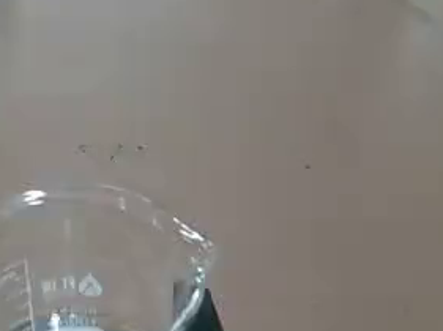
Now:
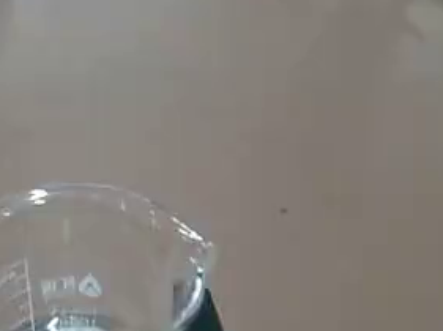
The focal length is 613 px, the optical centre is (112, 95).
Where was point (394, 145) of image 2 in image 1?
[408, 113]
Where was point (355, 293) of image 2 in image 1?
[381, 239]
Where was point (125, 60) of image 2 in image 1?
[143, 35]
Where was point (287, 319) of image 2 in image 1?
[319, 259]
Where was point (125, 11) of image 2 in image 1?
out of view
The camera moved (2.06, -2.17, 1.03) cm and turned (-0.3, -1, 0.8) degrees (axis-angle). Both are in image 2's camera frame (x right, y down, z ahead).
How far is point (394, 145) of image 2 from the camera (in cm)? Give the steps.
Match in image 1: (408, 113)
Lens distortion: small
With the camera's turn undone = (408, 113) rotated by (0.3, 1, -0.8) degrees = (421, 106)
Shift in y = 106 - 145 = -39 px
Pixels from centre = 106 - 95 = 11 px
Depth = (focal length × move down - pixels from centre × move ahead) / shift = (613 × (-2.17) - 11 × 1.03) / (-39) = (-1330.21 - 11.33) / (-39) = -1341.54 / (-39) = 34.4 cm
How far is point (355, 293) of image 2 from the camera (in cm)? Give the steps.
Match in image 1: (381, 239)
Lens distortion: small
With the camera's turn undone = (381, 239) rotated by (0.3, 1, -0.8) degrees = (396, 233)
Shift in y = 233 - 293 = -60 px
Pixels from centre = 233 - 95 = 138 px
Depth = (focal length × move down - pixels from centre × move ahead) / shift = (613 × (-2.17) - 138 × 1.03) / (-60) = (-1330.21 - 142.14) / (-60) = -1472.35 / (-60) = 24.5 cm
